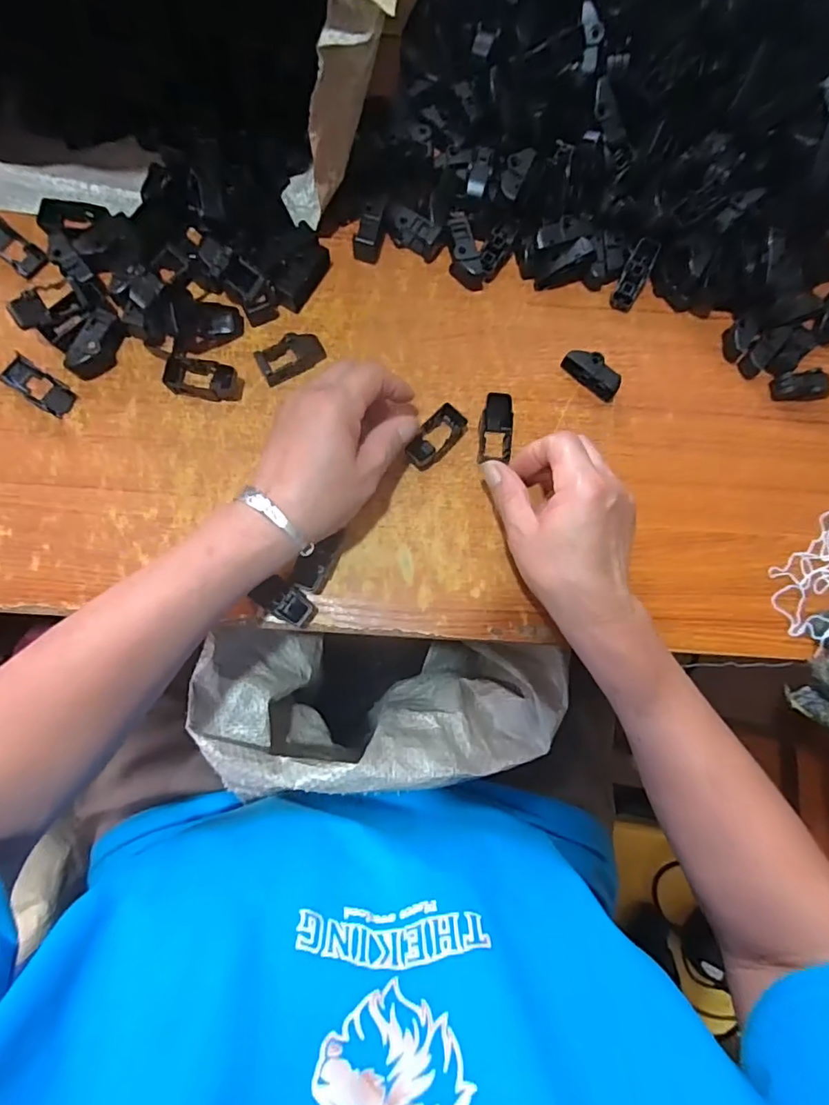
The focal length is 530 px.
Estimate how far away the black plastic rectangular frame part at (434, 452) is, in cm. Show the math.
Opposite edges: (459, 411), (410, 464)
Actual span ~ 5.3 cm
Apparent span = sqrt((459 - 410)**2 + (464 - 411)**2) = 72 px
Distance from the camera = focal length * actual span / apparent span = 530 * 5.3 / 72 = 39.0 cm
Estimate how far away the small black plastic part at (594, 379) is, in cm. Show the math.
Opposite edges: (568, 352), (618, 391)
Actual span ~ 4.8 cm
Apparent span = sqrt((618 - 568)**2 + (391 - 352)**2) = 63 px
Distance from the camera = focal length * actual span / apparent span = 530 * 4.8 / 63 = 40.4 cm
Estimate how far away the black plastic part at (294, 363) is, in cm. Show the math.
Opposite edges: (260, 372), (319, 340)
Actual span ~ 5.0 cm
Apparent span = sqrt((319 - 260)**2 + (372 - 340)**2) = 67 px
Distance from the camera = focal length * actual span / apparent span = 530 * 5.0 / 67 = 39.6 cm
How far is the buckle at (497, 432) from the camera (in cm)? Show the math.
Opposite edges: (497, 392), (494, 460)
Actual span ~ 5.0 cm
Apparent span = sqrt((497 - 494)**2 + (460 - 392)**2) = 68 px
Distance from the camera = focal length * actual span / apparent span = 530 * 5.0 / 68 = 39.0 cm
